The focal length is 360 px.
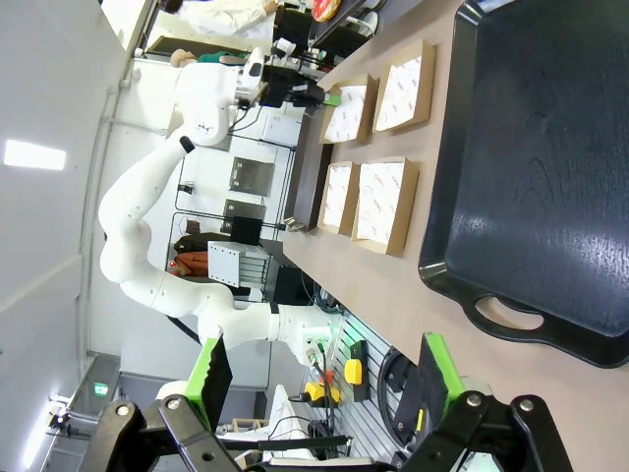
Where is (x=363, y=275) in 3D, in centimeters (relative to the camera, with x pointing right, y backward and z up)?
(8.5, -62.5, -5.6)

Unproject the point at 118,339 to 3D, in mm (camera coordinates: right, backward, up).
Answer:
(-2587, -4079, -1253)

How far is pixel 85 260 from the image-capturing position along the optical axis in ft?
12.075

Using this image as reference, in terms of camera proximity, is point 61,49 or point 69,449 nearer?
point 61,49

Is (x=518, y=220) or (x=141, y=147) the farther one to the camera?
(x=141, y=147)

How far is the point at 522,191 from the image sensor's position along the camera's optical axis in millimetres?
309

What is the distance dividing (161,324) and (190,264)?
1.021 meters

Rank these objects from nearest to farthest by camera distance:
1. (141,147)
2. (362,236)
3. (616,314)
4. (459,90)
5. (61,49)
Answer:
1. (616,314)
2. (459,90)
3. (362,236)
4. (61,49)
5. (141,147)

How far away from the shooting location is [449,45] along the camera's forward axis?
450 millimetres

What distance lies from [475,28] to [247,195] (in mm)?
4166

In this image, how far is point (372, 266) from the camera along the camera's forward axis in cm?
59.4

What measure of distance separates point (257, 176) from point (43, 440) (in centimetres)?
391.7

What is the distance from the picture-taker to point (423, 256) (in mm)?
419

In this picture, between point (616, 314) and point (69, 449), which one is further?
point (69, 449)

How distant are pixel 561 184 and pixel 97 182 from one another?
172.64 inches

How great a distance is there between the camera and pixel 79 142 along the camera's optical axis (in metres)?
2.934

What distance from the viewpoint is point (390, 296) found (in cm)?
52.9

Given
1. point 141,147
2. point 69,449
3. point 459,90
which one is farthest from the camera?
point 141,147

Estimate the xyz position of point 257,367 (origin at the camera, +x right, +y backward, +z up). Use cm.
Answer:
(-77.6, -451.4, -163.5)

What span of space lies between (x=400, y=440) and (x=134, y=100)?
450.4 centimetres

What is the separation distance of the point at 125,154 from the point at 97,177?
455mm

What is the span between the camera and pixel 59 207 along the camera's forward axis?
109.83 inches

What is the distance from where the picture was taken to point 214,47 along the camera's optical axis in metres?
4.042
